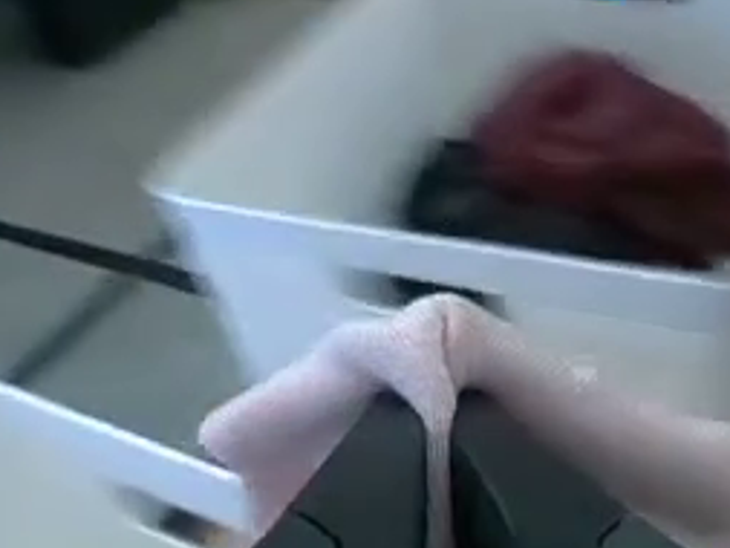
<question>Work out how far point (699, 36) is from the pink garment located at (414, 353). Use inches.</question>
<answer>23.6 in</answer>
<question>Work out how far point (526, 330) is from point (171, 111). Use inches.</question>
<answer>109.1 in</answer>
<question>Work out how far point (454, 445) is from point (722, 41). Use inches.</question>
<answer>24.1 in</answer>
